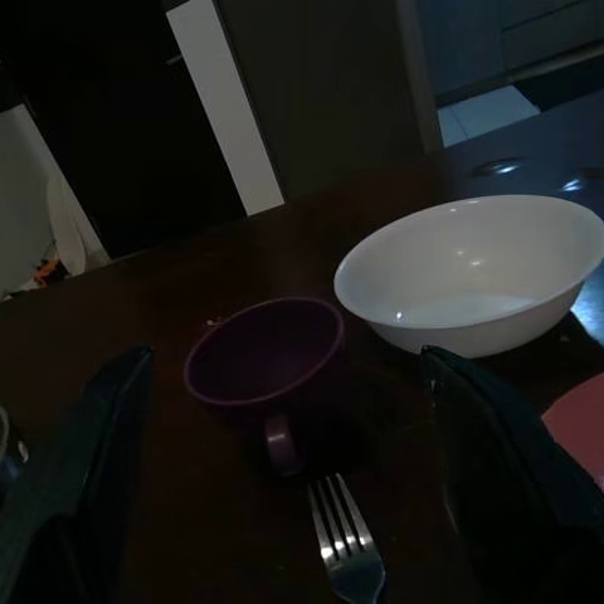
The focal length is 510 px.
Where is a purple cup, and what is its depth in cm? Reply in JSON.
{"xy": [261, 368], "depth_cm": 33.8}
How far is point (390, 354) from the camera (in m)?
0.343
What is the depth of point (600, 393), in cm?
23.2
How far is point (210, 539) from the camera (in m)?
0.274
